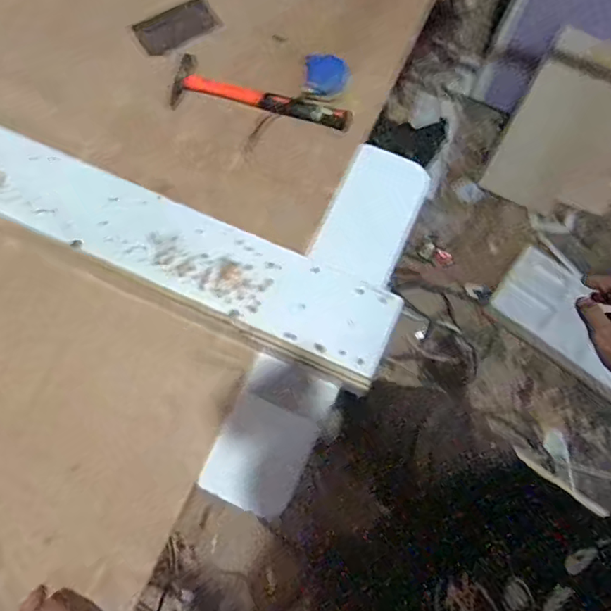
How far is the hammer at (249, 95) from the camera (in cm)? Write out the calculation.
Edges: (176, 72), (347, 129)
Physical size across the line of sight ≈ 27.7 cm
Size in pixels = √((347 − 176)² + (129 − 72)²) = 180 px
Focal length ≈ 530 px
Distance = focal length × physical size ÷ size in pixels = 530 × 27.7 ÷ 180 = 81.6 cm
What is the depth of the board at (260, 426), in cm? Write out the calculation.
Edges: (301, 366), (235, 505)
Physical size across the line of sight ≈ 20.1 cm
Size in pixels = √((301 − 235)² + (505 − 366)²) = 154 px
Distance = focal length × physical size ÷ size in pixels = 530 × 20.1 ÷ 154 = 69.2 cm
